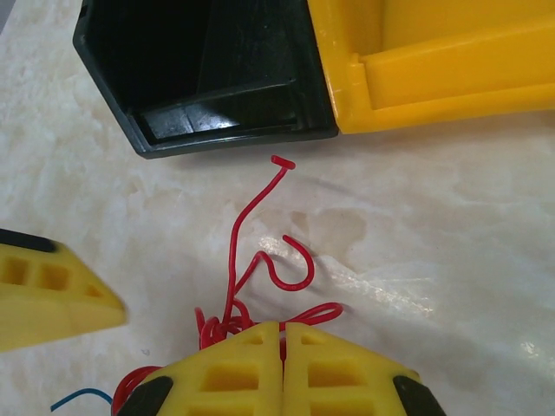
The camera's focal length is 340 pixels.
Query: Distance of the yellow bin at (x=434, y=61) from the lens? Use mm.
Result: About 115 mm.
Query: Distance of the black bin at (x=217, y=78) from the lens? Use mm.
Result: About 221 mm.
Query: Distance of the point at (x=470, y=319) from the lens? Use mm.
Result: About 129 mm.
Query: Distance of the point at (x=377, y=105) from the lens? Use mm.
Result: About 129 mm.
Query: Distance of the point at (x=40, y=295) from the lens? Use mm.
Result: About 118 mm.
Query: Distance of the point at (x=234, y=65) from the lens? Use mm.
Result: About 217 mm.
